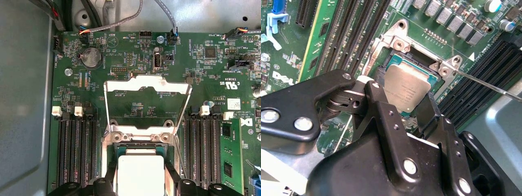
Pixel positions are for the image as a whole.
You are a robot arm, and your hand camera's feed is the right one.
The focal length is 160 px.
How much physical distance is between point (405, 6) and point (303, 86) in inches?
3.58

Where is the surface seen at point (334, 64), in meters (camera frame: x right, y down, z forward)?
(-0.050, -0.029, 0.141)

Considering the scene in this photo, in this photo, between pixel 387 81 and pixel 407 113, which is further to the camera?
pixel 407 113

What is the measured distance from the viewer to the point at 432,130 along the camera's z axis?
0.385 feet

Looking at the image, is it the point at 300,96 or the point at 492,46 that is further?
the point at 492,46

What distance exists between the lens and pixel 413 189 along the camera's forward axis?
0.060 meters

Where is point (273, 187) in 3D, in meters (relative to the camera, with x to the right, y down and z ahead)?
(-0.157, 0.120, 0.212)

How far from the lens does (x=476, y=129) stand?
0.555ft

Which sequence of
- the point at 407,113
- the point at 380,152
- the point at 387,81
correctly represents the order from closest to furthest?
the point at 380,152 < the point at 387,81 < the point at 407,113

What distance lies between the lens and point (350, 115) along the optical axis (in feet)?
0.581

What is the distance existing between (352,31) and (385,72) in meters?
0.041

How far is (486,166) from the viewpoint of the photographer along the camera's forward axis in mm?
95

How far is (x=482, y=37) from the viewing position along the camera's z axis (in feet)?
0.421

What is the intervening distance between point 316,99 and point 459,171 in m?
0.074

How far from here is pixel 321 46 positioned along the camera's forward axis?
12.8cm

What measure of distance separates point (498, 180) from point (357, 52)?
130 mm

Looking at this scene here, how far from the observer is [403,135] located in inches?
2.89
